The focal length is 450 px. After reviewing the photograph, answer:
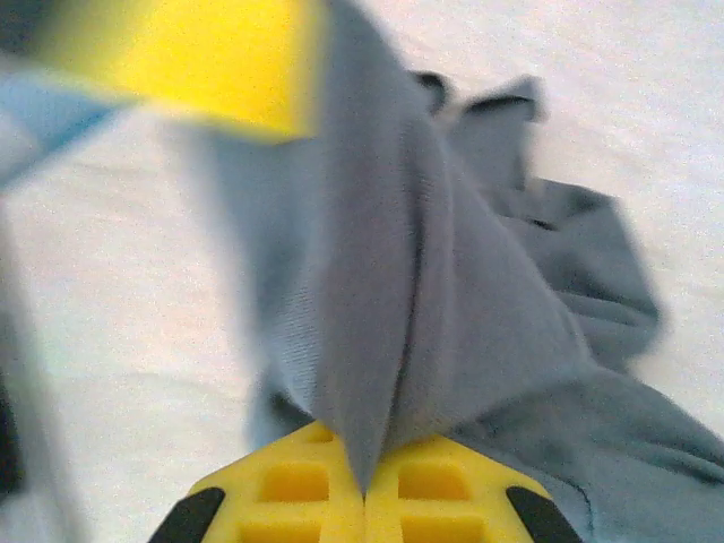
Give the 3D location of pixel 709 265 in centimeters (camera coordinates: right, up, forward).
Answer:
(23.0, 0.5, 28.6)

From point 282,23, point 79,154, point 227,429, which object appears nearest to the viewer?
point 282,23

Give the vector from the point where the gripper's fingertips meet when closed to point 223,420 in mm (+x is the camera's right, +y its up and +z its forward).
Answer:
(-97, -71, 226)

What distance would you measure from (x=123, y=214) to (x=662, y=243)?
0.469 meters

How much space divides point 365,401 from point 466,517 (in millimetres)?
22

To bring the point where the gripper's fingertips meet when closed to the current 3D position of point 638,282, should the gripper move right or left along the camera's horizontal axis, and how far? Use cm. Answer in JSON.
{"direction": "right", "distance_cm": 16.3}

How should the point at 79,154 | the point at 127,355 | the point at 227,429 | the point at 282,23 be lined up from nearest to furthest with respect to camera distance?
the point at 282,23, the point at 227,429, the point at 127,355, the point at 79,154

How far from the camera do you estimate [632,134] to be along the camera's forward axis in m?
0.345

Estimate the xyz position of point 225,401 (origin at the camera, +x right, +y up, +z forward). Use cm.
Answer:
(-9.6, -9.4, 32.5)

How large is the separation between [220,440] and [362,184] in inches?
11.34

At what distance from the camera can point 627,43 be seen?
38.8 centimetres

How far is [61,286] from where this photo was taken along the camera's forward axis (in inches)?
16.58

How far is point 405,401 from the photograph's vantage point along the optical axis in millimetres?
76

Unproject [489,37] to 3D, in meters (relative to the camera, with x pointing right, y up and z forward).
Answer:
(0.131, 0.232, 0.435)

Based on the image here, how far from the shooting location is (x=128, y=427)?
33.5 cm

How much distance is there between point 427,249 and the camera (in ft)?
0.261

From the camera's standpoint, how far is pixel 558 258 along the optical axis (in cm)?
26.6

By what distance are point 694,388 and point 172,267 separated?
39.6cm

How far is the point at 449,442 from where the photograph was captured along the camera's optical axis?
0.252 feet

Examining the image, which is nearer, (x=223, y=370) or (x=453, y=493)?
(x=453, y=493)

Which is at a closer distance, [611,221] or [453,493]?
[453,493]

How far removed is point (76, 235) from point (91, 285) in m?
0.073

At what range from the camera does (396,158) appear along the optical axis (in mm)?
79

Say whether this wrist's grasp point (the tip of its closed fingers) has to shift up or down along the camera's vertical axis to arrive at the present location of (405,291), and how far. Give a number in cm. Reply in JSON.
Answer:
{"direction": "up", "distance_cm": 3.2}

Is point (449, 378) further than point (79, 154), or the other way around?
point (79, 154)

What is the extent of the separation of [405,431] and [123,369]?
350mm

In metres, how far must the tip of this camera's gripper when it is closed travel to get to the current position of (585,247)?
0.224
